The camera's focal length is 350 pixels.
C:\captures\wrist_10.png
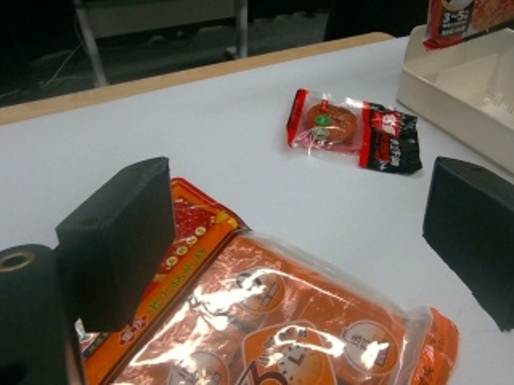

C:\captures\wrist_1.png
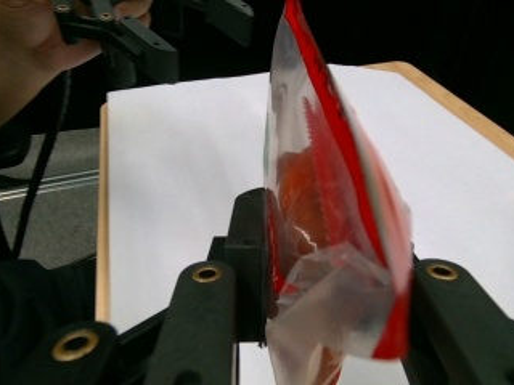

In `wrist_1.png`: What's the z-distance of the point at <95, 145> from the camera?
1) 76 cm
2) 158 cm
2) 158 cm
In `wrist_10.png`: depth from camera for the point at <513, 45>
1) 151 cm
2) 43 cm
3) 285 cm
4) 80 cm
2) 43 cm
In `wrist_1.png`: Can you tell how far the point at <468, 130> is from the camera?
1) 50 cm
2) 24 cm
1) 50 cm
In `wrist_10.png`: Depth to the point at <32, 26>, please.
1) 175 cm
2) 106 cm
1) 175 cm
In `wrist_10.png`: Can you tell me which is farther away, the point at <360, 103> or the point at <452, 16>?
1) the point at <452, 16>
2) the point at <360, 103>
2) the point at <360, 103>
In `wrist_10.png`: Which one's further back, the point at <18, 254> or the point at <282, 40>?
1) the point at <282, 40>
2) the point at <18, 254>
1) the point at <282, 40>
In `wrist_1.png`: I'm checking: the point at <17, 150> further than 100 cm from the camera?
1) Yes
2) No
2) No
